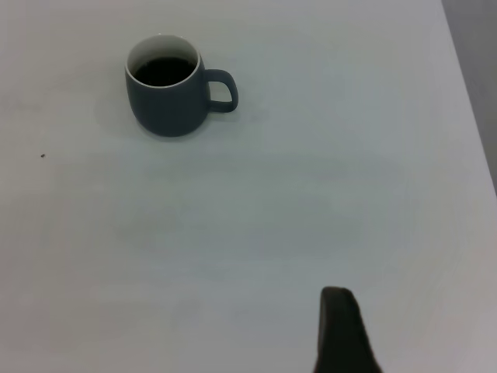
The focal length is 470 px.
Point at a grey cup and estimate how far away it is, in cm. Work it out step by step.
Pixel: (173, 110)
Opposite edges: (153, 36), (198, 126)
Apparent size = √((198 − 153)² + (126 − 36)²) = 101 px
Real size ≈ 11.3 cm
Depth = focal length × real size ÷ apparent size = 470 × 11.3 ÷ 101 = 52.6 cm
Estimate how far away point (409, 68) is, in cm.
64.1
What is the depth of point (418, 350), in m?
0.46
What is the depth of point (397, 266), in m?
0.50
